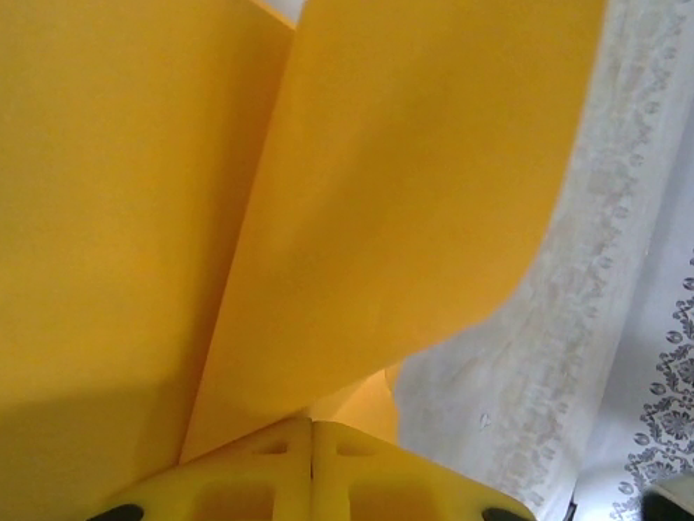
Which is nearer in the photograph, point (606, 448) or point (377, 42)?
point (377, 42)

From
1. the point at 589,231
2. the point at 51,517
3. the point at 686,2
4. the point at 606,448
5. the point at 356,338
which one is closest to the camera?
the point at 51,517

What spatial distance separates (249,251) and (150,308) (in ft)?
0.05

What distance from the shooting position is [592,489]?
655 millimetres

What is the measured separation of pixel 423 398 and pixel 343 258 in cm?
8.4

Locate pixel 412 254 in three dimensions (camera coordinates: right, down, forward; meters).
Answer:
(0.009, -0.001, 0.077)

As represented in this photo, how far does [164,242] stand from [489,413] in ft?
0.57

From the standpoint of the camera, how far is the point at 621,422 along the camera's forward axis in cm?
63.9

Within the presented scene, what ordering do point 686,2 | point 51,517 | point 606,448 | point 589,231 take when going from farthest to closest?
point 606,448
point 686,2
point 589,231
point 51,517

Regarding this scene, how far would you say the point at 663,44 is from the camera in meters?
0.32

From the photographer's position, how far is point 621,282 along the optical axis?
1.488 feet

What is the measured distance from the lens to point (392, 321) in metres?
0.08

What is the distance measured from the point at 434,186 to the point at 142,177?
37 mm

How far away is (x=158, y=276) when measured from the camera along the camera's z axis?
62 mm

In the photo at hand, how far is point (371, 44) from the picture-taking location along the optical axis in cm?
6.4

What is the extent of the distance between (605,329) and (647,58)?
0.23m

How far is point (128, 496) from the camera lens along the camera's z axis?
0.215 ft

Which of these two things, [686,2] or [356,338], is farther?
[686,2]

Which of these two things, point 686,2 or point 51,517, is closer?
point 51,517

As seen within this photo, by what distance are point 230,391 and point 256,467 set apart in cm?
1.1

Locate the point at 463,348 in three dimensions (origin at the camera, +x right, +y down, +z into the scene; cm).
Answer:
(3.4, 2.5, 16.4)

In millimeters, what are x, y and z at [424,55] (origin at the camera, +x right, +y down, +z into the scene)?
(9, -24, 66)

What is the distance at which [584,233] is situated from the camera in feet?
0.88
